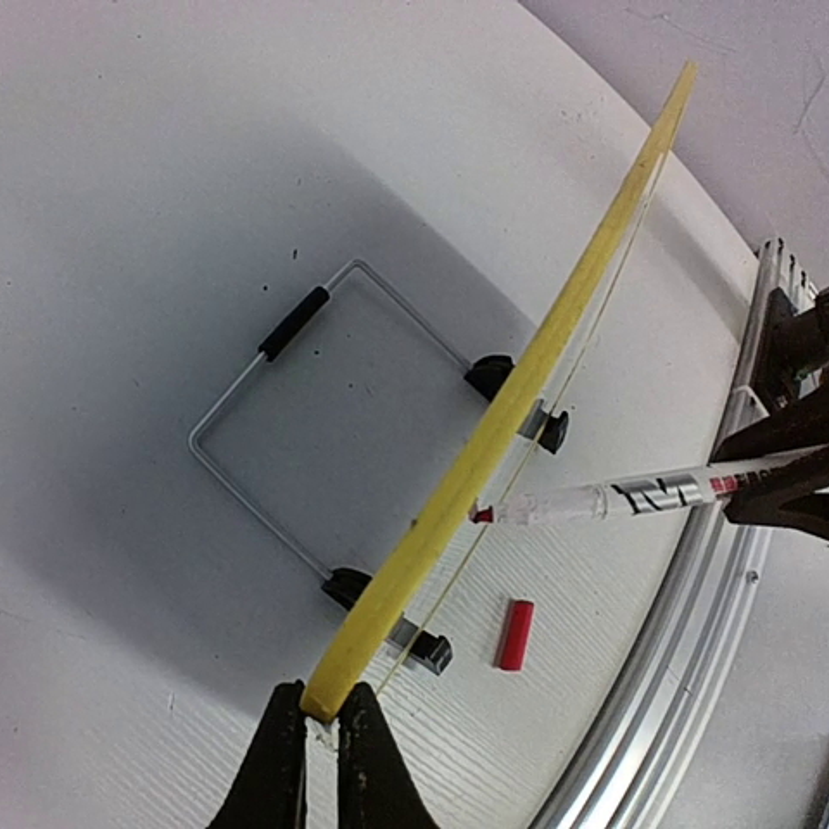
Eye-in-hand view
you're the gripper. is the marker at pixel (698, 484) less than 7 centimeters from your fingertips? no
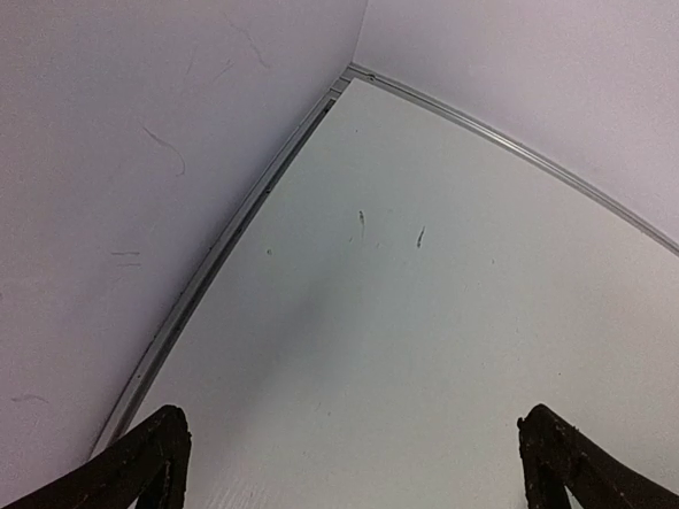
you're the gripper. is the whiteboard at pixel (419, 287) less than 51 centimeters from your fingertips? yes
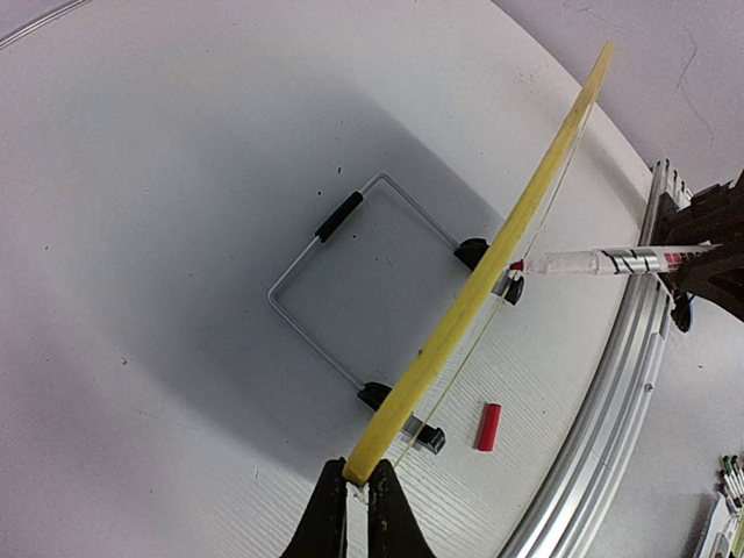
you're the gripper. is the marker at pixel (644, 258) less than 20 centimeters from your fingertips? yes
